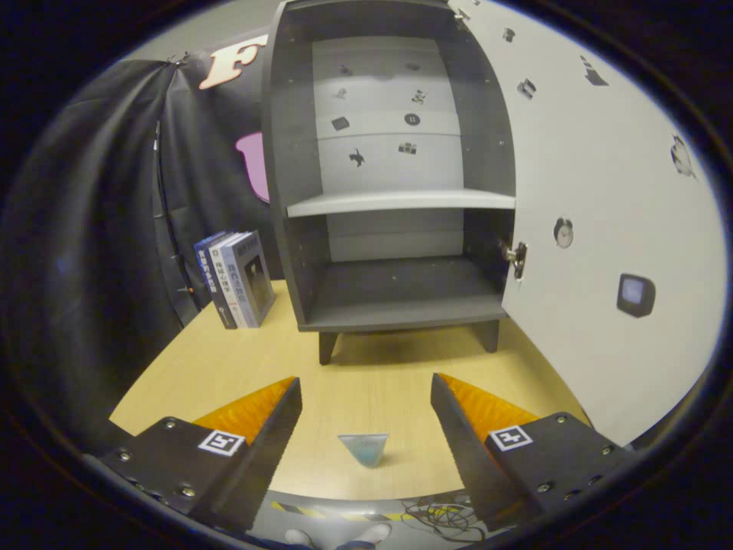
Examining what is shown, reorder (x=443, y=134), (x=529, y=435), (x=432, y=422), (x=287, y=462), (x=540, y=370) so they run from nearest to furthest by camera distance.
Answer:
(x=529, y=435) → (x=287, y=462) → (x=432, y=422) → (x=540, y=370) → (x=443, y=134)

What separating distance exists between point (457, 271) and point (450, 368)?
0.23 meters

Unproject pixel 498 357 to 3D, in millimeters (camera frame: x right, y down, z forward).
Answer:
(257, 183, 415)

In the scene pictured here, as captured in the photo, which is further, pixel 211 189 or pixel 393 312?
pixel 211 189

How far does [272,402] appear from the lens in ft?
0.34

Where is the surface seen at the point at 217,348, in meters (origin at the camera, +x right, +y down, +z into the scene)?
(-0.363, 0.201, 0.505)

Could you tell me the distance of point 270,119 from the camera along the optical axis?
255 mm

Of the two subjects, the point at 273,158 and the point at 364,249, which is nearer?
the point at 273,158

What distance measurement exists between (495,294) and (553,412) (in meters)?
0.27

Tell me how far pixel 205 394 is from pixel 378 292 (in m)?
0.42

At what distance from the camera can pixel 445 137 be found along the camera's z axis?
50.7cm

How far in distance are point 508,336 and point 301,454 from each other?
0.48 meters

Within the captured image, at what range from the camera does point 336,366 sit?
1.456ft

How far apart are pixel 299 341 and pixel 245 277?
21.6 cm

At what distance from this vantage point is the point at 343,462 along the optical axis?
24.6cm

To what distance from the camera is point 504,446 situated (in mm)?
56

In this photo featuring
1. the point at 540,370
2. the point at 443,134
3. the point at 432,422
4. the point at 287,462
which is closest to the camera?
the point at 287,462

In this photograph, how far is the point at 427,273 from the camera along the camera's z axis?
513 mm

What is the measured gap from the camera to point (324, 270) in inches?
21.18

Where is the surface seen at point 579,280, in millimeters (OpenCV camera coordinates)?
(224, 4, 193)

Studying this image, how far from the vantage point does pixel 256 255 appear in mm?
613

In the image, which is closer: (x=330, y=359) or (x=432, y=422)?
(x=432, y=422)

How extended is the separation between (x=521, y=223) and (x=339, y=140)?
457 mm
